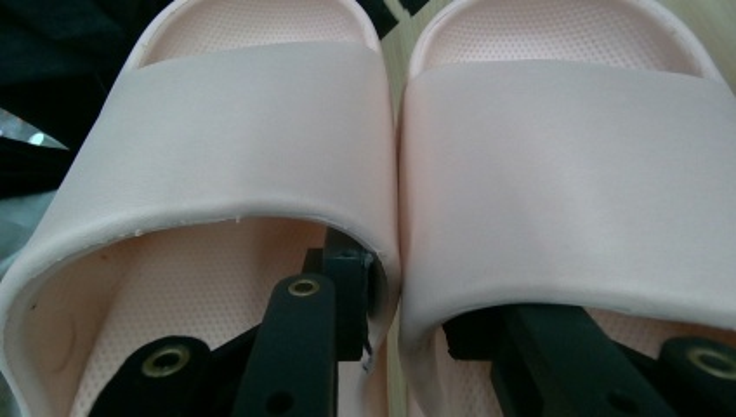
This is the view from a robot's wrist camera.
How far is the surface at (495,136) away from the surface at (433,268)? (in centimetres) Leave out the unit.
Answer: 3.9
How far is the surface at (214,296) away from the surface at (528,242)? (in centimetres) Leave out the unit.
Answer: 12.3
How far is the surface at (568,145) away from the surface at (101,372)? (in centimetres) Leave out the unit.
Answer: 14.8
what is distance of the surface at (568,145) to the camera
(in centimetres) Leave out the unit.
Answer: 9.1
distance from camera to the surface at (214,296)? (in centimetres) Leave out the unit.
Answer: 15.1
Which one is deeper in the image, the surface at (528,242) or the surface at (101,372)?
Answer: surface at (101,372)
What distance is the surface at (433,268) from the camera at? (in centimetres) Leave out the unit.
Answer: 8.5
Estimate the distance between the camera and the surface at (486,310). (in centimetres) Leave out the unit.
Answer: 7.8
